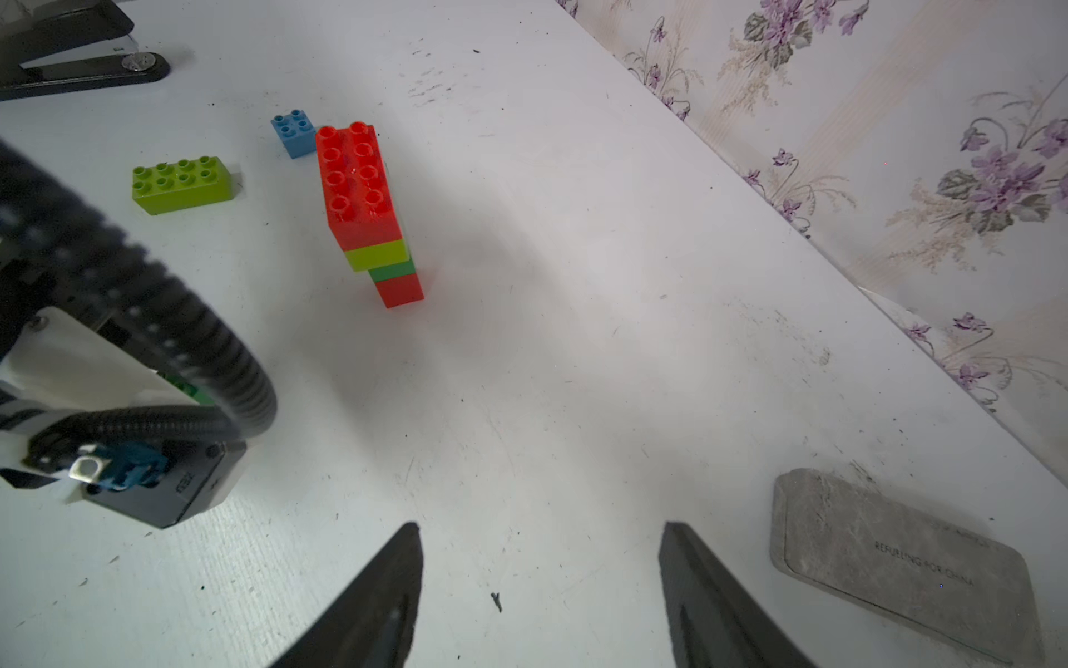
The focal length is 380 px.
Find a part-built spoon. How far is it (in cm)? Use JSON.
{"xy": [364, 203], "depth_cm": 19.4}
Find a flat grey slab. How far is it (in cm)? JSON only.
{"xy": [900, 566], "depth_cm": 25.1}
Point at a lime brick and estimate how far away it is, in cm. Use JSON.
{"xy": [181, 181], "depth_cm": 31.8}
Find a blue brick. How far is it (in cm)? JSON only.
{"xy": [294, 131], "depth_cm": 36.0}
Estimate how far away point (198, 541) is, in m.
0.237
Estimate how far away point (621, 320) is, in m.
0.340
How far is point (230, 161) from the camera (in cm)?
36.1
